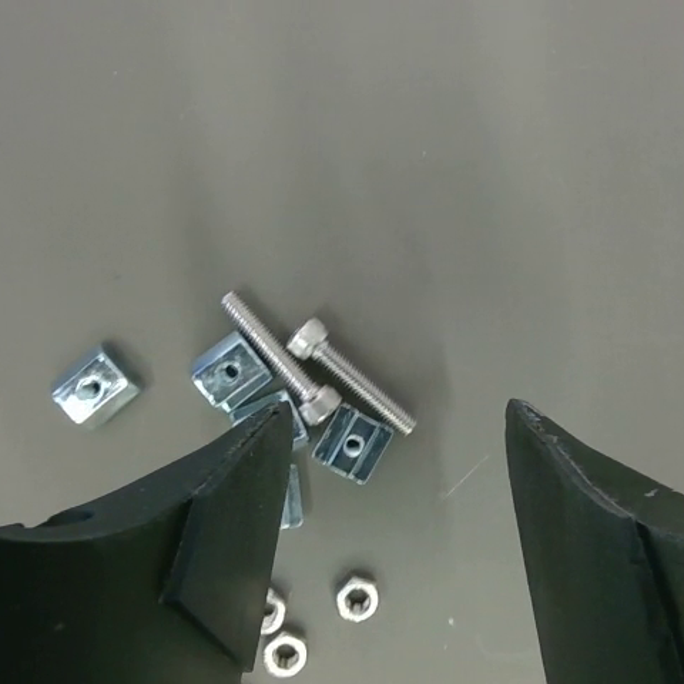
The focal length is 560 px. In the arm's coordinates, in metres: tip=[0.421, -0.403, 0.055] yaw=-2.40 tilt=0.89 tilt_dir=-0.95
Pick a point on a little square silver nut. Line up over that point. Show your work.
Little square silver nut: at (93, 391)
Where the gripper would land: (384, 404)
Gap right in the image ~ -0.089 m
Gap up in the image ~ 0.005 m
Image right, in the arm's axes = (cos(yaw), sin(yaw)) = (cos(-2.40), sin(-2.40)) = (-0.737, -0.675)
Image up, in the arm's axes = (-sin(yaw), cos(yaw)) = (0.675, -0.737)
Move = gap right * image right + gap up * image up = -0.089 * (-0.737, -0.675) + 0.005 * (0.675, -0.737) = (0.069, 0.056) m
New position = tip + move = (0.421, -0.403) + (0.069, 0.056) = (0.490, -0.347) m
Distance to move = sqrt(0.069**2 + 0.056**2) = 0.089 m
Lined up before moving (within 0.02 m)? 0.089 >= 0.02, so no
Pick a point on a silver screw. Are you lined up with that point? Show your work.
Silver screw: at (318, 399)
Where the gripper would land: (384, 404)
Gap right in the image ~ -0.021 m
Gap up in the image ~ 0.002 m
Image right, in the arm's axes = (cos(yaw), sin(yaw)) = (cos(-2.40), sin(-2.40)) = (-0.737, -0.675)
Image up, in the arm's axes = (-sin(yaw), cos(yaw)) = (0.675, -0.737)
Move = gap right * image right + gap up * image up = -0.021 * (-0.737, -0.675) + 0.002 * (0.675, -0.737) = (0.017, 0.013) m
New position = tip + move = (0.421, -0.403) + (0.017, 0.013) = (0.438, -0.390) m
Distance to move = sqrt(0.017**2 + 0.013**2) = 0.021 m
Lined up (within 0.02 m)? 0.021 >= 0.02, so no
